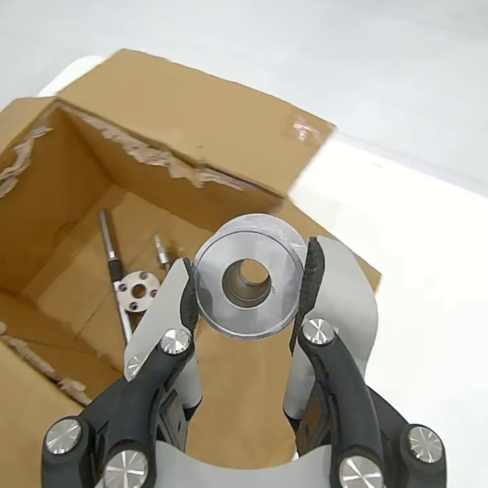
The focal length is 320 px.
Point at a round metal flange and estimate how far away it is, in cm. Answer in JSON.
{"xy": [138, 287], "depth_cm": 42.5}
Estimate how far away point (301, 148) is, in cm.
31.7
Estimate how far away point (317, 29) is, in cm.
157.7
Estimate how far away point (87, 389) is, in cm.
26.8
